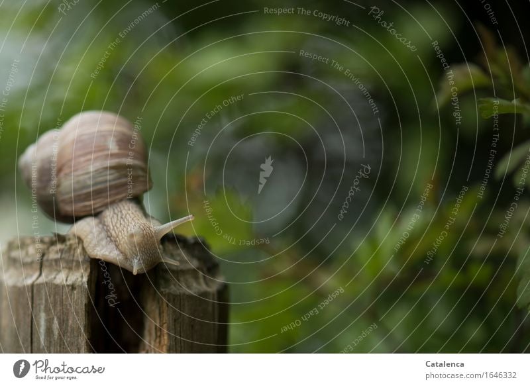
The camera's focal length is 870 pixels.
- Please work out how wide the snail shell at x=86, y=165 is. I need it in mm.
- Around 44 millimetres across.
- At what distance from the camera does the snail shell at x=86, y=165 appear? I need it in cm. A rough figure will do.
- About 31 centimetres from the camera.
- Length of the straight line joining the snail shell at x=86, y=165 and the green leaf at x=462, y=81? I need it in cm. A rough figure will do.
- About 14 centimetres.
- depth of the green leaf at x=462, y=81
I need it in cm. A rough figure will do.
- The green leaf at x=462, y=81 sits about 31 centimetres away.
